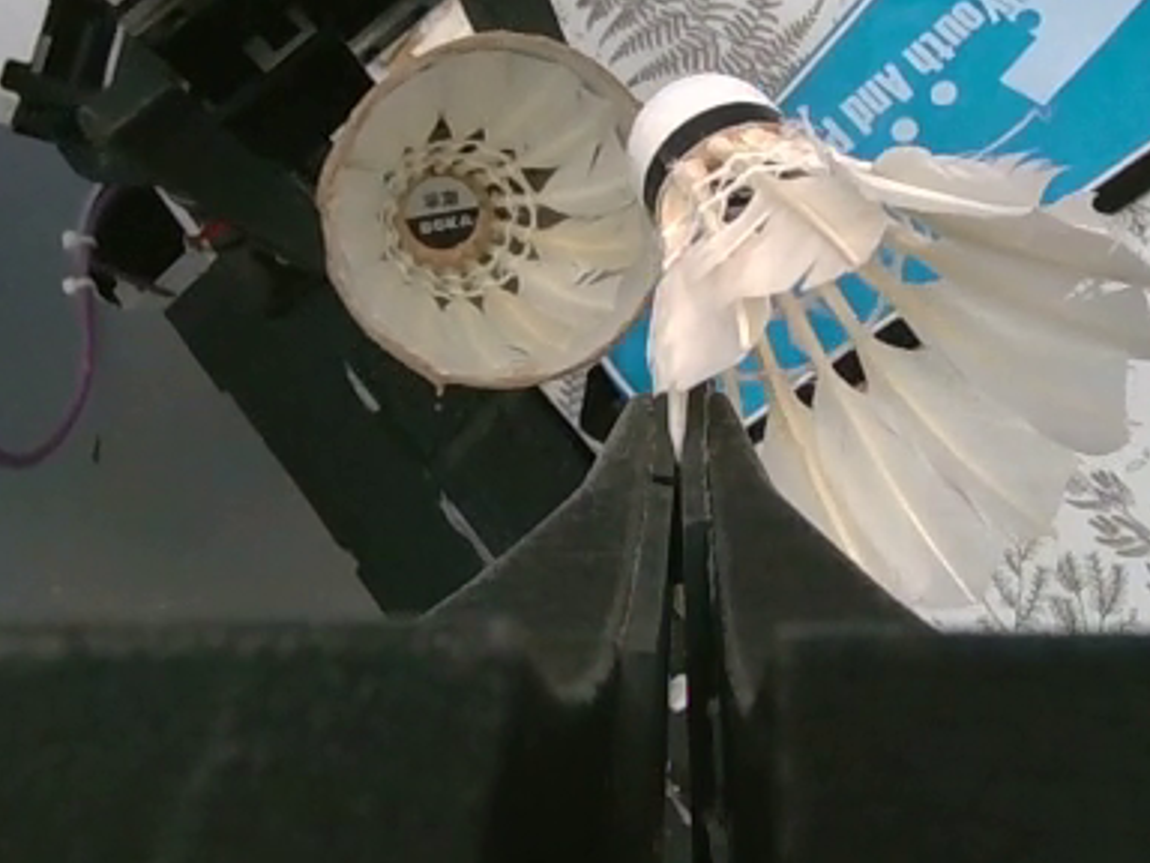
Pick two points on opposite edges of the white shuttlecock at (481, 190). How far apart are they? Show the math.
Physical size ~ 6.4 cm
Opposite edges: (462, 40), (507, 384)
Size in the image = sqrt((507 - 462)**2 + (384 - 40)**2) = 347 px
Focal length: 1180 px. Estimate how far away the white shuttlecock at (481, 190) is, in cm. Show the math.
Depth = focal length * physical size / size in the image = 1180 * 6.4 / 347 = 21.8 cm
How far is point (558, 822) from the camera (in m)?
0.050
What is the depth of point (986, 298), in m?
0.167
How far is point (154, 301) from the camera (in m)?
0.637
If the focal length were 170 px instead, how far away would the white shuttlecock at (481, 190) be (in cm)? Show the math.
Depth = focal length * physical size / size in the image = 170 * 6.4 / 347 = 3.1 cm
